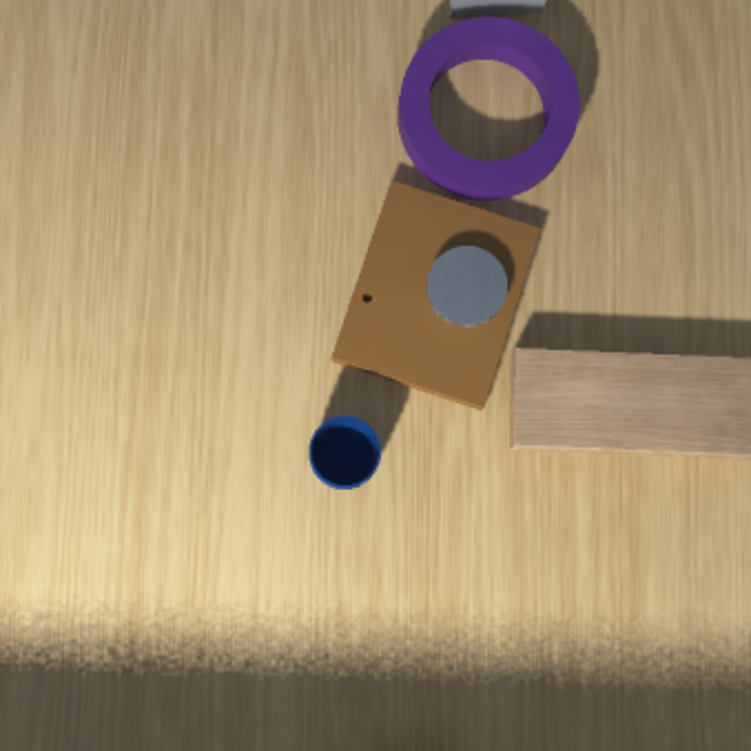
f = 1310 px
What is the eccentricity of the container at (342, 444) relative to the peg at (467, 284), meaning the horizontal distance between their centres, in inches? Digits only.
5.1
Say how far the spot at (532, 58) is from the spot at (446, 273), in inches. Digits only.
5.8
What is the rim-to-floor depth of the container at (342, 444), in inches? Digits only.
1.2
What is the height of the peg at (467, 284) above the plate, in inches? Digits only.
0.4
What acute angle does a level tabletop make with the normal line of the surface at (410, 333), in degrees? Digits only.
90
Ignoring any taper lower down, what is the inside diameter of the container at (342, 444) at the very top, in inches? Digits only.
1.6
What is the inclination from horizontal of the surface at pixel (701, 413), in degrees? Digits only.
0
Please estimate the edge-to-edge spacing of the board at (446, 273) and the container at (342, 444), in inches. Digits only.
1.4
